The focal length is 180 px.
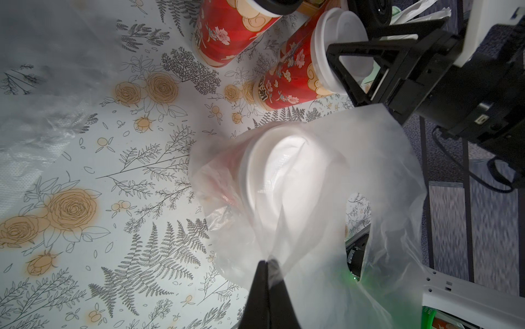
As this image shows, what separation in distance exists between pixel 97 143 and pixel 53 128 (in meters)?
0.04

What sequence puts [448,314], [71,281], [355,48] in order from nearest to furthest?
[355,48] < [71,281] < [448,314]

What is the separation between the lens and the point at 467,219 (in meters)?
0.54

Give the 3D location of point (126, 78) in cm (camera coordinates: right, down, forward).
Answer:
(-17.9, -10.3, 23.8)

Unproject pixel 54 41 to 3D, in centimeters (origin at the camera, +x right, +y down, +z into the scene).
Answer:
(-23.2, -12.5, 20.2)

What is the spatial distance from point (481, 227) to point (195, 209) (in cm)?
76.9

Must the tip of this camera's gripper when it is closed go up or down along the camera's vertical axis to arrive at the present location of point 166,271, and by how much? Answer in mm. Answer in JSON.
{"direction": "down", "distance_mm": 93}

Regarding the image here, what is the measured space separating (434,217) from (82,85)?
0.90 metres

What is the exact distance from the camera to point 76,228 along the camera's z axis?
0.21m

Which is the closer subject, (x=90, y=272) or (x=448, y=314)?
(x=90, y=272)

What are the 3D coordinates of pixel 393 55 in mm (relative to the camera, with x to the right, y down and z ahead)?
(113, -88, 161)

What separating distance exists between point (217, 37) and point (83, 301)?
0.33 meters

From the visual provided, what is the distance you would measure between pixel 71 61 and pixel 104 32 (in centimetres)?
5.0

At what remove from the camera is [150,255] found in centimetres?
25.1

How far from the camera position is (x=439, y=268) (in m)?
0.62

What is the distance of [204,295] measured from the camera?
0.957 ft

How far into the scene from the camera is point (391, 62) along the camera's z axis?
0.16m

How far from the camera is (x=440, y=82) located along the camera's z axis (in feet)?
0.51

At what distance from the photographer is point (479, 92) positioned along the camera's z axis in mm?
142

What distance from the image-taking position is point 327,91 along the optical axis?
22.2cm

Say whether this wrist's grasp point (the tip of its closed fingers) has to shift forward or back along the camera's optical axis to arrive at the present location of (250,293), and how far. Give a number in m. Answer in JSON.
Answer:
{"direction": "back", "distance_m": 0.023}

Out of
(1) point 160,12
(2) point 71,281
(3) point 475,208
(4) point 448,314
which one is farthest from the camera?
(3) point 475,208

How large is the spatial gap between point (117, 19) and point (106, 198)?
0.690 ft

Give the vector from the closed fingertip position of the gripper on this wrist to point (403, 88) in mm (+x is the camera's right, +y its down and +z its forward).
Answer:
(117, -110, 60)

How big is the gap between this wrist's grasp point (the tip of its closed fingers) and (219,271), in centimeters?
25.1

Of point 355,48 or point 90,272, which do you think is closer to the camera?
point 355,48

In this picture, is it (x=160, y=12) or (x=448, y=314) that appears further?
(x=448, y=314)
